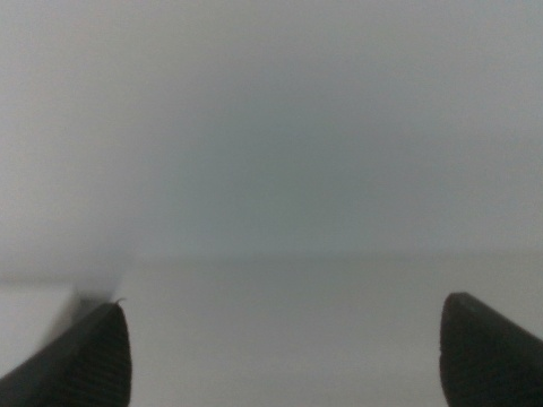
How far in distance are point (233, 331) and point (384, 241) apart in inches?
9.87

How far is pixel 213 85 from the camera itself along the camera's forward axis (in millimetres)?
613

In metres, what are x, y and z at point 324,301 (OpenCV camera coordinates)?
(0.064, 0.118, 0.620)

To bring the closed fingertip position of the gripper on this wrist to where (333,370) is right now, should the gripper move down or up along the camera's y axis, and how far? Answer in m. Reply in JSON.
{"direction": "down", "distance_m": 0.137}

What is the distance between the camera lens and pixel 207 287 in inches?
25.80

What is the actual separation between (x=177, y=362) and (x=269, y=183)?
0.251 m

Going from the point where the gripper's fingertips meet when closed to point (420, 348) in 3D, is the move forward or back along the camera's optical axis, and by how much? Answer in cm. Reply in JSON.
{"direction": "forward", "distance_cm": 41.9}

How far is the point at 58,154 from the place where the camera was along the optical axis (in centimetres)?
64.9

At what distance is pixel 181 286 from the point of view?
0.661 meters

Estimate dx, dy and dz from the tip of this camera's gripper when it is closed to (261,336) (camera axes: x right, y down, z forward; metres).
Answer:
(-0.014, 0.116, 0.449)

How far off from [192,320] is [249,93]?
0.278 meters

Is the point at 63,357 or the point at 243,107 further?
the point at 243,107

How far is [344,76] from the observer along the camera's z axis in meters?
0.609

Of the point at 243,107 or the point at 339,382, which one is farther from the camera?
the point at 243,107

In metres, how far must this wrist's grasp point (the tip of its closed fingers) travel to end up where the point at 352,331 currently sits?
0.469

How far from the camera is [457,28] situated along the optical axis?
58.8 centimetres

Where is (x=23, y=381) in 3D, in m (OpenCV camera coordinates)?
(-0.040, 0.029, 0.083)

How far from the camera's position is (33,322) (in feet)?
1.982

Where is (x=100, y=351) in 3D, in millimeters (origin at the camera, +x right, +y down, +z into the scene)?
(-33, 28, 99)

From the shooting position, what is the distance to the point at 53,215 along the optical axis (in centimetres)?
68.6

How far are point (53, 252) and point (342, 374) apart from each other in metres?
0.434

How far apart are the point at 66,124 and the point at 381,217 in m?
0.420

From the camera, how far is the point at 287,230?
69.6 cm

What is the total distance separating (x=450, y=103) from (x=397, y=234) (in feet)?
0.606

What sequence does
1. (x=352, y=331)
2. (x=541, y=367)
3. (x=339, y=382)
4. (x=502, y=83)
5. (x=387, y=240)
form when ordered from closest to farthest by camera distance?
(x=541, y=367)
(x=339, y=382)
(x=352, y=331)
(x=502, y=83)
(x=387, y=240)

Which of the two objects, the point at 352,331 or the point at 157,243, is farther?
the point at 157,243

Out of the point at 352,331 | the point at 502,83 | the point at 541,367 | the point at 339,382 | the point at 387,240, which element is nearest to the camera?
the point at 541,367
